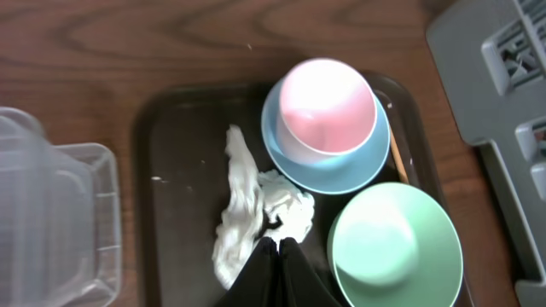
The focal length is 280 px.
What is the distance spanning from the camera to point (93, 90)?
27.4 cm

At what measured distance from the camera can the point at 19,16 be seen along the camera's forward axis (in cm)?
28.0

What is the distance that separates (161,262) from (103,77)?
0.192 m

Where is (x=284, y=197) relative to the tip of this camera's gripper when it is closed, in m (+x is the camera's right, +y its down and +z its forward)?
(0.009, 0.001, 0.131)

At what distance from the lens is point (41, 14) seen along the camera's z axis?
28.5 cm

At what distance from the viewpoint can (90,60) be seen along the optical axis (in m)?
0.281

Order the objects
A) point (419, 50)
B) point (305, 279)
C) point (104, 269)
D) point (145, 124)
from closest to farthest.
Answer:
point (305, 279)
point (104, 269)
point (145, 124)
point (419, 50)

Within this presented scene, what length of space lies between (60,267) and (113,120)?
135mm

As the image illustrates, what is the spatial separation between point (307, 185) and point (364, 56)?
0.632 ft

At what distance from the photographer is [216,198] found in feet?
0.867

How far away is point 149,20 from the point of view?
0.303m

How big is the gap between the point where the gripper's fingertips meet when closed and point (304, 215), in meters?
0.141

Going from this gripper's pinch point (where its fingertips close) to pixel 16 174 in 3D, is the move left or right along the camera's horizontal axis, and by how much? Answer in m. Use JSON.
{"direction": "left", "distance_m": 0.142}

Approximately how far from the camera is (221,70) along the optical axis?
0.987 ft

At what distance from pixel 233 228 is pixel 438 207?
0.183 metres

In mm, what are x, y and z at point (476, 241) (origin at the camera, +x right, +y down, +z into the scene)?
(218, 95, 296)

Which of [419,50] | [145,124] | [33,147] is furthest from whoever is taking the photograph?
[419,50]

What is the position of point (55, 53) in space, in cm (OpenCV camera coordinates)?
(-22.2, -10.2, 27.7)

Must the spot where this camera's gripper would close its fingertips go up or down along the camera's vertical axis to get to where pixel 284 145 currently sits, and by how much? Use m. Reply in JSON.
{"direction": "up", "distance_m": 0.041}

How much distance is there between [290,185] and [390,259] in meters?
0.133

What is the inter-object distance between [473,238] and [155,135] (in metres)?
0.349

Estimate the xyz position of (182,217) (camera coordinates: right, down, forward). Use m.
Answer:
(-0.085, 0.058, 0.255)

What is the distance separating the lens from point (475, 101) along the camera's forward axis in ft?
1.003

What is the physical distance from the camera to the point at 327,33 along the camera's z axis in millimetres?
332

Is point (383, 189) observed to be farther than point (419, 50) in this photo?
No

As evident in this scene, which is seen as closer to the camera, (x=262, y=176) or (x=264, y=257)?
(x=264, y=257)
